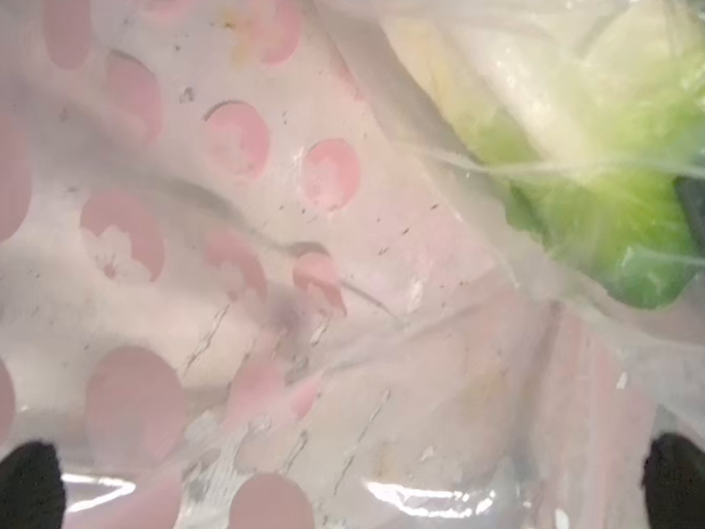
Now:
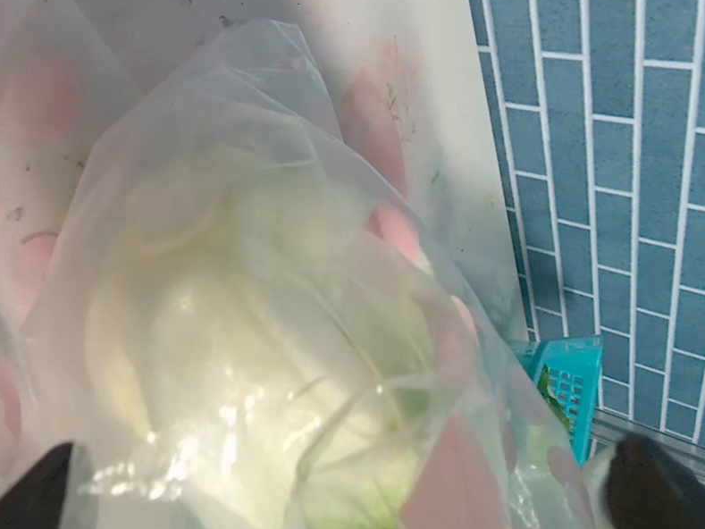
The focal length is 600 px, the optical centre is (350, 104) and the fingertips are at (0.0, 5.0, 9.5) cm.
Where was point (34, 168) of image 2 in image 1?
[184, 45]
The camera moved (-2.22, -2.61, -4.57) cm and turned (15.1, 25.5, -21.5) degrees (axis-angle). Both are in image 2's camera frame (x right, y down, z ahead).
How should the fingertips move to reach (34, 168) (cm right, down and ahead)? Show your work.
Same point in image 1: (184, 45)
Lens distortion: small
With the camera's turn undone = (184, 45) rotated by (-15.1, -25.5, 21.5) degrees = (-149, 77)
Parallax in x = -149 - 34 = -183 px
Pixels from centre = -149 - 350 = -499 px
Depth = (focal length * move right - pixels from centre * move ahead) / parallax = (600 * (-2.22) - (-499) * (-4.57)) / (-183) = (-1332 - 2280.43) / (-183) = -3612.43 / (-183) = 19.7 cm
Right of the camera ~ -10.4 cm
Down from the camera ~ 1.9 cm
Offset = (right, down, depth) - fingertips = (-10.4, 1.9, 19.7) - (0.0, 5.0, 9.5) = (-10.4, -3.1, 10.2) cm
Would the fingertips close on that exact spot? no
